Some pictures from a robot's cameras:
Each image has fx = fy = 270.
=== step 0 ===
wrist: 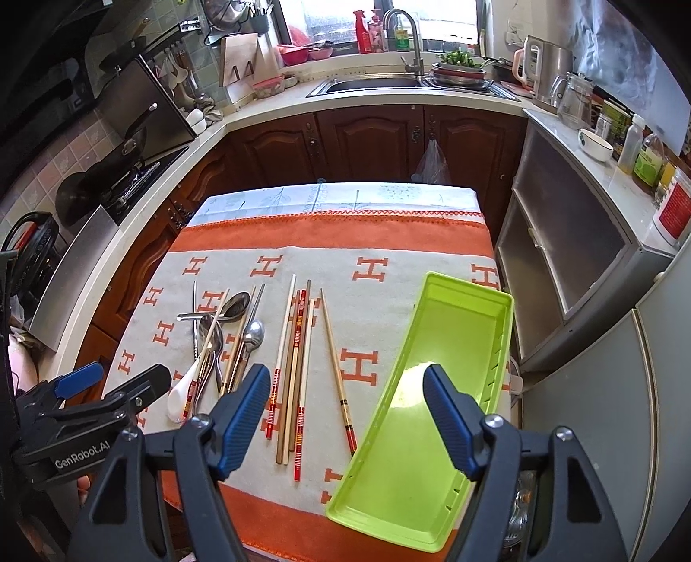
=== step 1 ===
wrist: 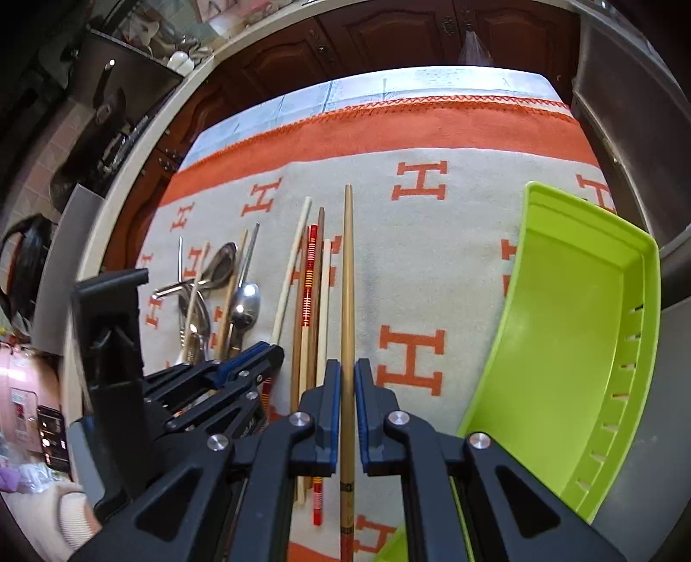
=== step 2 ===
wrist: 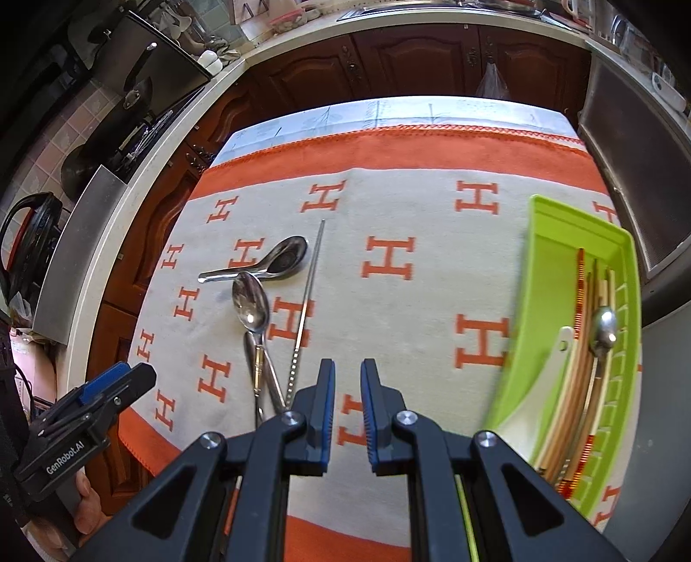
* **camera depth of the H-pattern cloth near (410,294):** 22cm
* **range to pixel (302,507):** 18cm
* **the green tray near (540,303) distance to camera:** 18cm
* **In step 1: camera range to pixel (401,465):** 7cm
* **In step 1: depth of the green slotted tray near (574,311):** 13cm
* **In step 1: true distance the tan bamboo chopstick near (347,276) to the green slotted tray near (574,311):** 16cm
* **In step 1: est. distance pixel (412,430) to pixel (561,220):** 17cm
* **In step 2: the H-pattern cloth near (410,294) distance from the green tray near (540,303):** 12cm
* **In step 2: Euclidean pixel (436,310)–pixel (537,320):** 9cm
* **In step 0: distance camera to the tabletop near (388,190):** 50cm
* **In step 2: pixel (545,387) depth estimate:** 14cm
